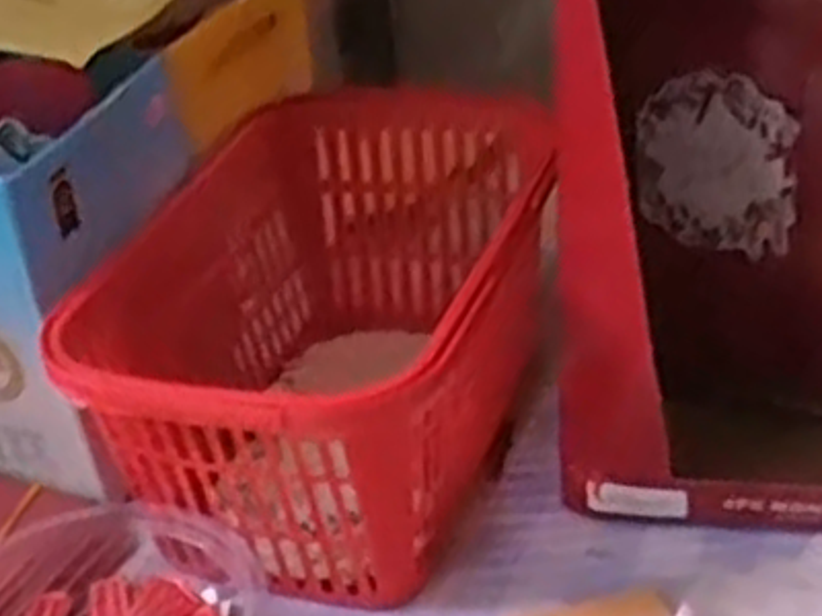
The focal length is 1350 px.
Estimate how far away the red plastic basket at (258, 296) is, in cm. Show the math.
Edge pixels: (333, 90), (333, 603)
Actual size ≈ 20.3 cm
Size in the image = 603 - 90 = 513 px
Distance from the camera = focal length · actual size / size in the image = 1350 · 20.3 / 513 = 53.4 cm
